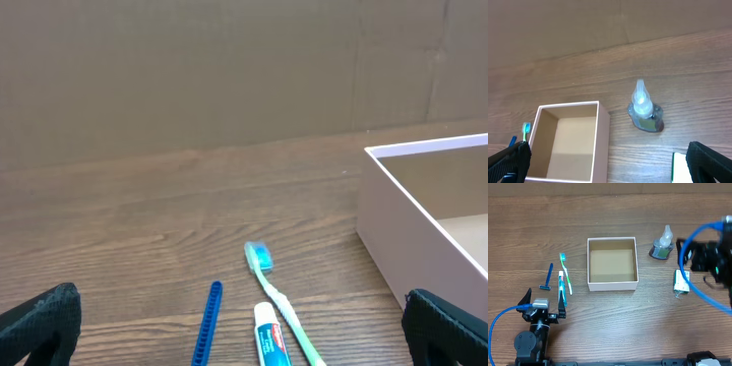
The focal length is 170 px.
Between the surface at (x=668, y=8) and the bottle at (x=644, y=109), the nearer to the camera turns out to be the bottle at (x=644, y=109).
A straight line from the bottle at (x=644, y=109) to the surface at (x=578, y=69) would be 37.9 centimeters long.
From the camera, the surface at (x=683, y=153) is more distant than the surface at (x=524, y=145) by 31.3 centimeters.
The surface at (x=503, y=59) has a depth from the camera of 75.0 centimeters.
